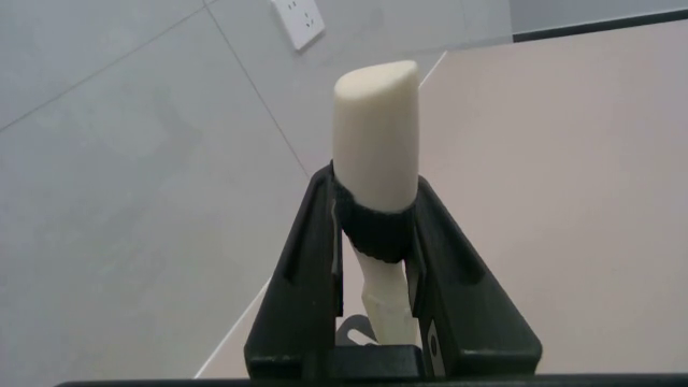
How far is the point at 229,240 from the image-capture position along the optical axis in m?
0.55

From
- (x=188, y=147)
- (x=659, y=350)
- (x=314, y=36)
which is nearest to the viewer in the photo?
(x=659, y=350)

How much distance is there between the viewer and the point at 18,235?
1.156ft

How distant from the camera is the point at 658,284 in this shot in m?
0.40

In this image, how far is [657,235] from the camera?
444 millimetres

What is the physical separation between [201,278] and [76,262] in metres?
0.16

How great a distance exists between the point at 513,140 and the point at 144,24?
63.2 centimetres

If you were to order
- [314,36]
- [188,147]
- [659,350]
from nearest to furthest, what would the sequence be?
[659,350] < [188,147] < [314,36]

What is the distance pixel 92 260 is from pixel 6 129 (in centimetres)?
16.1

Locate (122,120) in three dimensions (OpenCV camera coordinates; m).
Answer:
(-0.262, -0.092, 0.409)

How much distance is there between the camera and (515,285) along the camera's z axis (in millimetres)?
461

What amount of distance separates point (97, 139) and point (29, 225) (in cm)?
11.1

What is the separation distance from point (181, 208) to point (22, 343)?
0.21 meters

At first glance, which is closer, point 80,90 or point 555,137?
point 80,90

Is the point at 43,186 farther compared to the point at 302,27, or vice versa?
the point at 302,27

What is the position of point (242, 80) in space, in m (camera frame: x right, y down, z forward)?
(-0.154, -0.179, 0.528)

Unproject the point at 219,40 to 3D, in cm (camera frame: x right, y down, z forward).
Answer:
(-17.5, -22.3, 49.0)

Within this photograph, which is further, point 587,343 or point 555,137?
point 555,137

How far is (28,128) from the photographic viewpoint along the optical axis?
0.35 m

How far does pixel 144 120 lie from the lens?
0.43 m

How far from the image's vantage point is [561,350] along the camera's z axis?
0.38 meters

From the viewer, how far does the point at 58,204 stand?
37.4 cm

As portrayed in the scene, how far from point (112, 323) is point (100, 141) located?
0.22 metres
